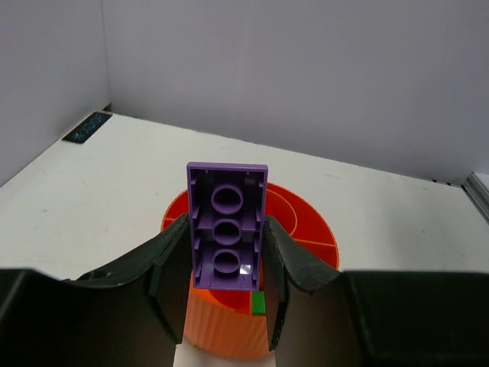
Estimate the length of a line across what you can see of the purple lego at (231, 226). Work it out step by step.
Actual span ≈ 3.0 cm
Edge pixels: (190, 225), (262, 227)
Span in the image = √((262 − 190)² + (227 − 225)²) = 72 px
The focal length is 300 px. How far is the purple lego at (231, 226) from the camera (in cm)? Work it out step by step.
Depth = focal length × actual span / span in the image = 300 × 3.0 / 72 = 12.5 cm
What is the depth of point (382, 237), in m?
0.417
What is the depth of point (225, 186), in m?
0.119
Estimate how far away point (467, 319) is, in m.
0.031
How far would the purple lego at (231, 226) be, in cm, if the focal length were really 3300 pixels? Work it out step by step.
Depth = focal length × actual span / span in the image = 3300 × 3.0 / 72 = 137.5 cm
